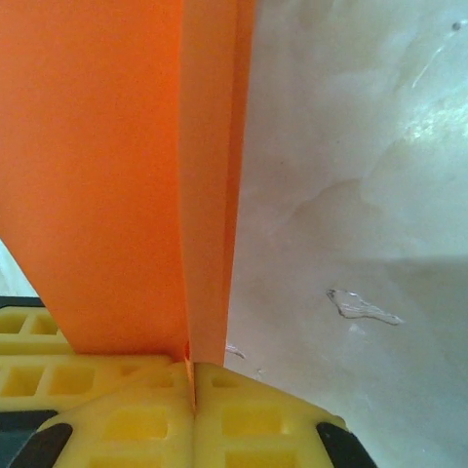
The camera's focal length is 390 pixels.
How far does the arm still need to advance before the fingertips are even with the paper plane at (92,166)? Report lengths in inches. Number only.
0.3
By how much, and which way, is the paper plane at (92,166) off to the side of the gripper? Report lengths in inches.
0.8 left
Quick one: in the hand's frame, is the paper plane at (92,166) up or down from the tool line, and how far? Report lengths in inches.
2.0 up
